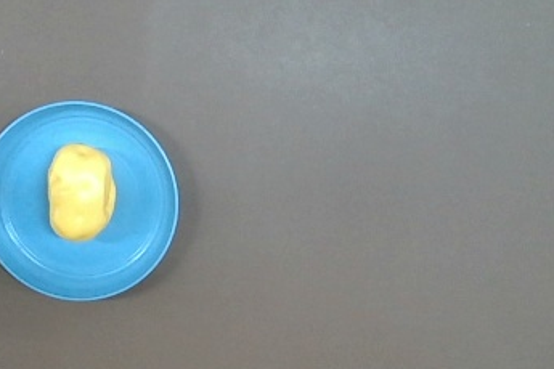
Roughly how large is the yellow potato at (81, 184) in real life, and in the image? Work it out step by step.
True span ≈ 9.0 cm
Edge pixels: (81, 145), (81, 239)
Span in pixels = 239 − 145 = 94 px
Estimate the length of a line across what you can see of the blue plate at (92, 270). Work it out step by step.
True span ≈ 19.9 cm
Edge pixels: (77, 101), (77, 300)
Span in pixels = 300 − 101 = 199 px
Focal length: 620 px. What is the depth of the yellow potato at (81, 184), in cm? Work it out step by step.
Distance from the camera = focal length × true span ÷ span in pixels = 620 × 9.0 ÷ 94 = 59.4 cm
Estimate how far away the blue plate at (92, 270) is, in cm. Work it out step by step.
Distance from the camera = focal length × true span ÷ span in pixels = 620 × 19.9 ÷ 199 = 62.0 cm
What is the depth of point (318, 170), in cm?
62.5
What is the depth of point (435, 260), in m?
0.640
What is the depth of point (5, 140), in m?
0.604
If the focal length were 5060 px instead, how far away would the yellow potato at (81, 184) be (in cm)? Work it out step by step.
Distance from the camera = focal length × true span ÷ span in pixels = 5060 × 9.0 ÷ 94 = 484.5 cm
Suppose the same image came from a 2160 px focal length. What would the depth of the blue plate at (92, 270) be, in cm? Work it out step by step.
Distance from the camera = focal length × true span ÷ span in pixels = 2160 × 19.9 ÷ 199 = 216.0 cm
